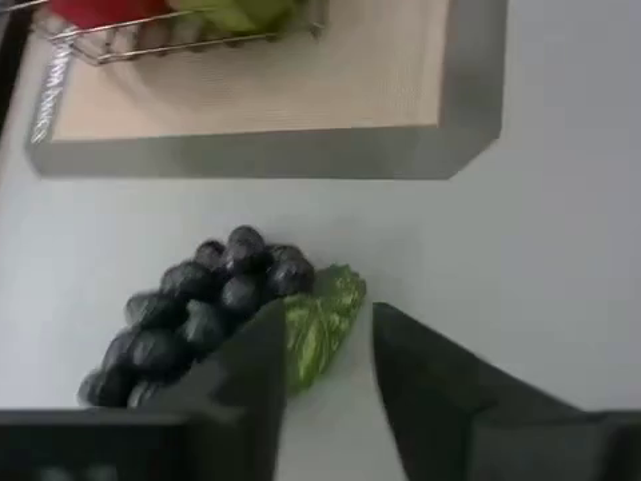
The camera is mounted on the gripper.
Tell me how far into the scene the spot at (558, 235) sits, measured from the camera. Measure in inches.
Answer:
6.1 inches
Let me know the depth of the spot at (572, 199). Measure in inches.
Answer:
6.2 inches
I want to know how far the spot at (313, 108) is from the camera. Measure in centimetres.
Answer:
19.6 centimetres
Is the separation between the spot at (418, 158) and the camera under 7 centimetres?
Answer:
no
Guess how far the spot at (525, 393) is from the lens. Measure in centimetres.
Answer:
6.5 centimetres
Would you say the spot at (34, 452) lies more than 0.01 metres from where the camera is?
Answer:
yes
